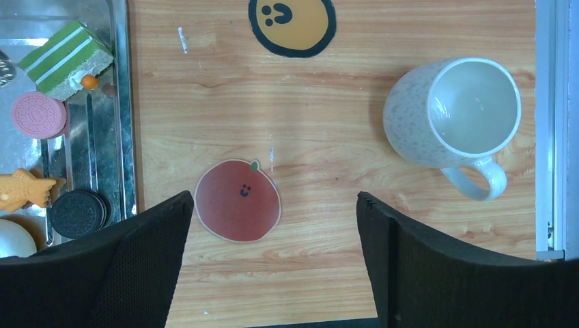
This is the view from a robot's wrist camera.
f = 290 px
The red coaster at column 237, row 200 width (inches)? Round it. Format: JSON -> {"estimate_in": 3}
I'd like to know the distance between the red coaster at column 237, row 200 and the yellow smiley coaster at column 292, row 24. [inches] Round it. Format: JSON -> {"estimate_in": 7}
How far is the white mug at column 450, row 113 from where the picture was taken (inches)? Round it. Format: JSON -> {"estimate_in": 12}
